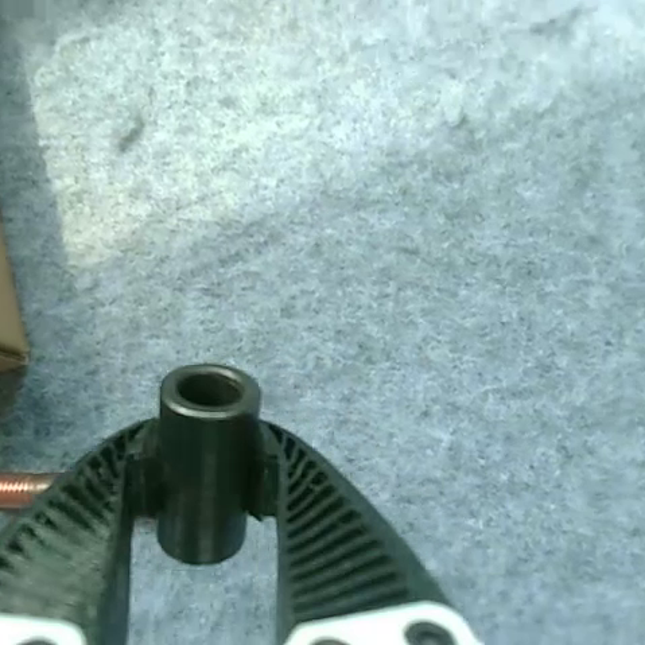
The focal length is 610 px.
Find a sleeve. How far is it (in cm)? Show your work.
Location: (206, 485)
Edge pixels: (207, 563), (211, 364)
Size in pixels = √((211 − 207)² + (563 − 364)²) = 199 px
Physical size ≈ 3.9 cm
Depth = focal length × physical size ÷ size in pixels = 610 × 3.9 ÷ 199 = 12.0 cm
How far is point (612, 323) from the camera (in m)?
0.168
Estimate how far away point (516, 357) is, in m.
0.169
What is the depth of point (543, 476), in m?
0.162
